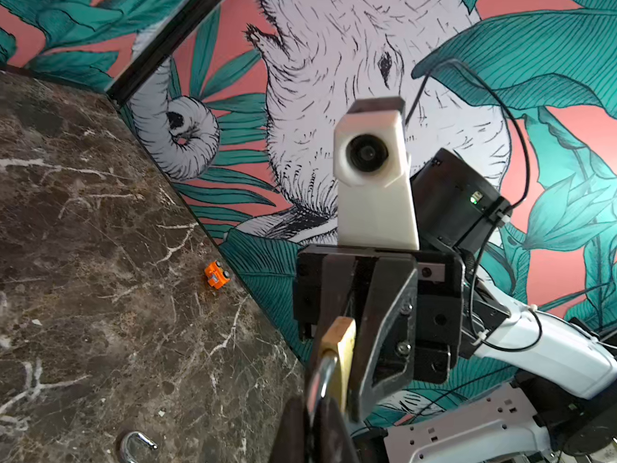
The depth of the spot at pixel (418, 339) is 0.18 m.
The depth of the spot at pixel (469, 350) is 0.27 m.
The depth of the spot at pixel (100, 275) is 0.39 m.
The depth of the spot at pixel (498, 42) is 0.58 m.
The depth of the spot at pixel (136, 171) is 0.58 m.
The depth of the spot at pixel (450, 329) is 0.18 m.
